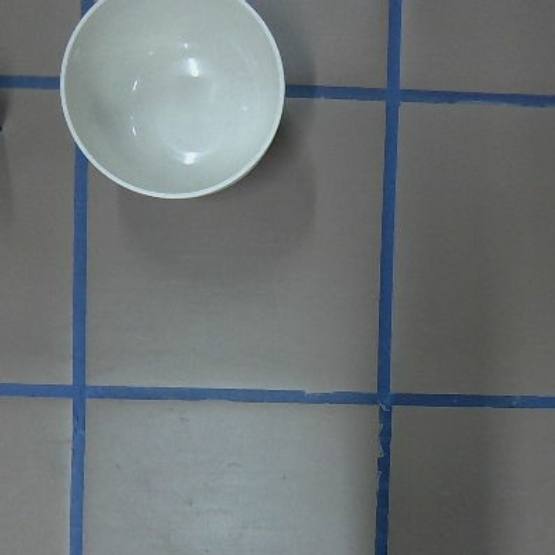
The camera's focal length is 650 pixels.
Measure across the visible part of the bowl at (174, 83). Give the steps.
Actual size ≈ 14.8 cm
Opposite edges: (62, 99), (283, 99)
Apparent size = 283 - 62 = 221 px
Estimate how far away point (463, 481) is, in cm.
52.0
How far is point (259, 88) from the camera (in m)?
0.486
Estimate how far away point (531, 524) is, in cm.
52.2
